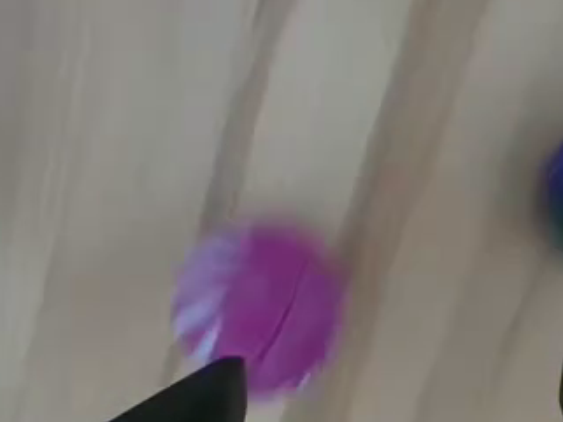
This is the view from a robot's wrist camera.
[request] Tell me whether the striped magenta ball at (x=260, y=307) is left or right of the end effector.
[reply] left
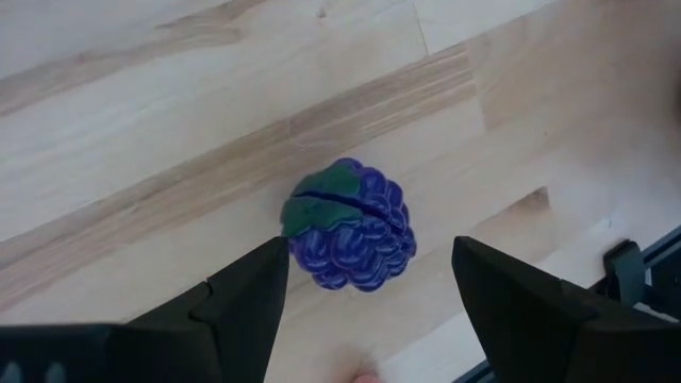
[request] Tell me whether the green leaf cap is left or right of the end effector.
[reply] left
